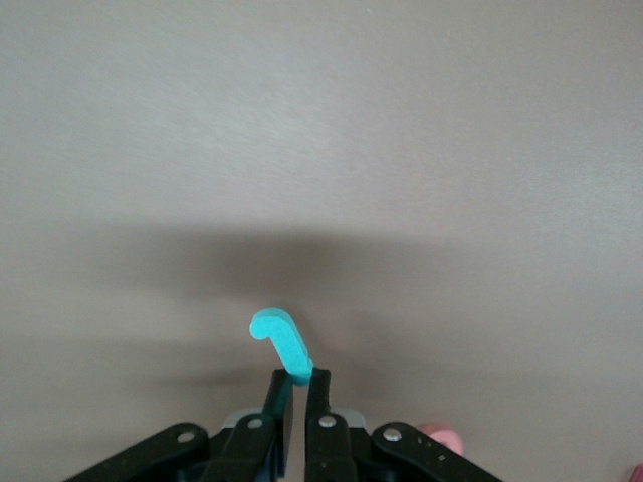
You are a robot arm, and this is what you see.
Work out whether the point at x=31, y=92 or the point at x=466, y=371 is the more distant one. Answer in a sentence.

Of the point at x=31, y=92 and the point at x=466, y=371, the one with the larger depth is the point at x=466, y=371.

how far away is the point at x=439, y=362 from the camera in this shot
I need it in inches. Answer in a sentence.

The distance from the camera to the point at x=439, y=362 is 8.2 inches.

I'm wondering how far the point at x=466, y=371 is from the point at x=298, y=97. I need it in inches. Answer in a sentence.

The actual distance between the point at x=298, y=97 and the point at x=466, y=371 is close to 6.5 inches.

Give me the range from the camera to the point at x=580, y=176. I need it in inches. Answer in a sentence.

As far as I can tell, the point at x=580, y=176 is 8.1 inches from the camera.

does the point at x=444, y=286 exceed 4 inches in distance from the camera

yes

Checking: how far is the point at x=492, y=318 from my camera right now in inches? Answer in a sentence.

The depth at the point at x=492, y=318 is 8.2 inches.

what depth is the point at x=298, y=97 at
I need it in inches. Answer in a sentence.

The distance from the camera to the point at x=298, y=97 comes out to 7.2 inches.

